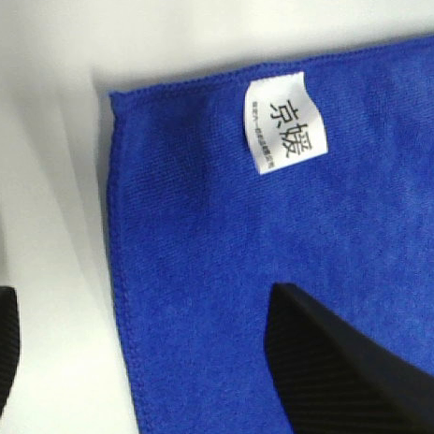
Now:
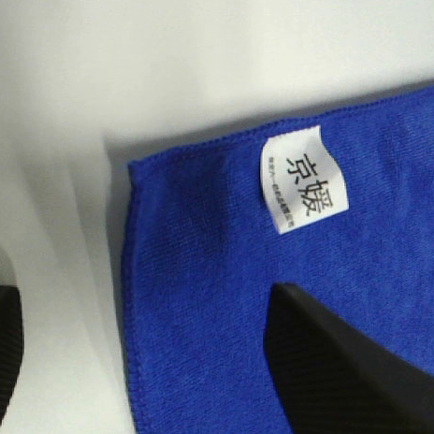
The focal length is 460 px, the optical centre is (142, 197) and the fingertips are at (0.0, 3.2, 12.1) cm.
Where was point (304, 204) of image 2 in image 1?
[284, 146]
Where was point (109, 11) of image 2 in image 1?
out of view
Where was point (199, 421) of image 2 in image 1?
[183, 349]
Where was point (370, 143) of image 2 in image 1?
[356, 94]
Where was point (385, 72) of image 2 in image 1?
[374, 22]
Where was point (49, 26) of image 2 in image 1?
out of view
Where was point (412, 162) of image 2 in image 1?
[398, 114]
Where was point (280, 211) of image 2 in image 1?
[262, 152]
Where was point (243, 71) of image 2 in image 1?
[228, 16]
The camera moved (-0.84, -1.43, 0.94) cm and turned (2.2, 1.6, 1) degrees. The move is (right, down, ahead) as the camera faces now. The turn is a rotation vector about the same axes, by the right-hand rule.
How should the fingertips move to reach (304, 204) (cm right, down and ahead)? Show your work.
Same point in image 1: (284, 146)
Lens distortion: small
Corrected for the turn = (284, 146) rotated by (-2.2, -1.6, -1) degrees = (269, 162)
Disparity in y = 162 - 204 = -42 px
Pixels from centre = 162 - 197 = -35 px
Depth = (focal length · move down - pixels from centre · move ahead) / disparity = (460 · (-1.43) - (-35) · 0.94) / (-42) = (-657.8 - (-32.9)) / (-42) = -624.9 / (-42) = 14.9 cm
Right of the camera = (x - centre x) · depth / focal length = (304 - 142) · 14.9 / 460 = 5.2 cm
Down from the camera = (y - centre y) · depth / focal length = (204 - 197) · 14.9 / 460 = 0.2 cm
Offset = (right, down, depth) - fingertips = (5.2, 0.2, 14.9) - (0.0, 3.2, 12.1) = (5.2, -3.0, 2.8) cm
Between the fingers? no
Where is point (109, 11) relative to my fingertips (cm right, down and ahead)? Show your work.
Same point in image 1: out of view, so can't triangulate
Depth ≈ 12.0 cm
Right of the camera = (x - centre x) · depth / focal length = (109 - 142) · 12.0 / 460 = -0.9 cm
Down from the camera = (y - centre y) · depth / focal length = (11 - 197) · 12.0 / 460 = -4.9 cm
Offset = (right, down, depth) - fingertips = (-0.9, -4.9, 12.0) - (0.0, 3.2, 12.1) = (-0.9, -8.1, -0.1) cm
Between the fingers? no
